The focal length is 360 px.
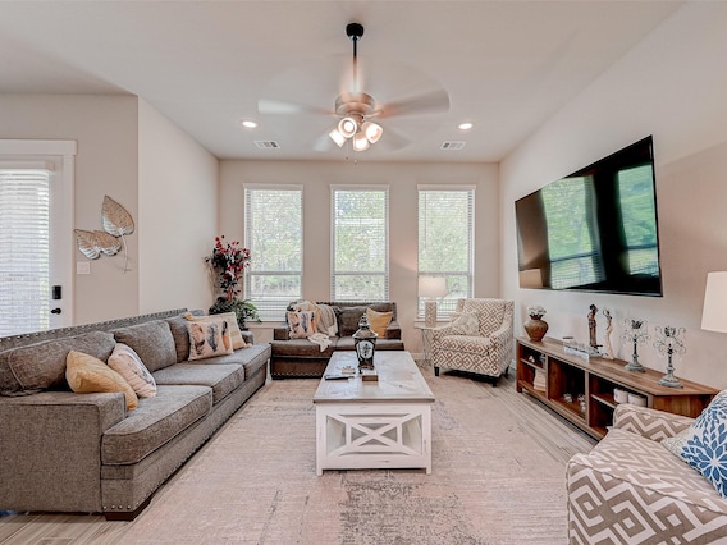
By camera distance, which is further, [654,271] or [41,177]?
[41,177]

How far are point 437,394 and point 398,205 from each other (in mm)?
2812

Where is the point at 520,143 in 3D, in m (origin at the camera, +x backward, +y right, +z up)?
(-4.66, 2.02, 1.66)

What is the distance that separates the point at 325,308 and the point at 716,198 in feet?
12.7

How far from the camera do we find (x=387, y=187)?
212 inches

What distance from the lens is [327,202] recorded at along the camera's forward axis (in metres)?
5.38

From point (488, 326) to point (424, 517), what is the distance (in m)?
3.08

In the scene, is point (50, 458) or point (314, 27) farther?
point (314, 27)

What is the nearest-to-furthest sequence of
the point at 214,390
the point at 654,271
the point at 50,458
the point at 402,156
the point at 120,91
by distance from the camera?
1. the point at 50,458
2. the point at 654,271
3. the point at 214,390
4. the point at 120,91
5. the point at 402,156

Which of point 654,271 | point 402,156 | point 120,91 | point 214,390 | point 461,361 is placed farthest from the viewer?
point 402,156

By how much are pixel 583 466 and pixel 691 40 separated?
2.66 metres

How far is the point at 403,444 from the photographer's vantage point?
7.69 feet

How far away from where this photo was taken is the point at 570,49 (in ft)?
8.84

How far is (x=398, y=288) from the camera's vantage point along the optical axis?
17.8ft

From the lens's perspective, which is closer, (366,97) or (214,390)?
(366,97)

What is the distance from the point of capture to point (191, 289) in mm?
4492

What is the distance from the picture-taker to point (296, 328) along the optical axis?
455 centimetres

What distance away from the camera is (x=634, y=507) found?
113 cm

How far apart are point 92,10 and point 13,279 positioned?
256 cm

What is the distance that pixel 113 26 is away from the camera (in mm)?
2451

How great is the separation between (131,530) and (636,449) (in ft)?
7.79

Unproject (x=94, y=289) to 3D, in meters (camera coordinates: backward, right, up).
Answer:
(-3.39, -2.53, -0.16)

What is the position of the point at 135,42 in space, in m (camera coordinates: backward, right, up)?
(-2.63, -1.66, 1.67)
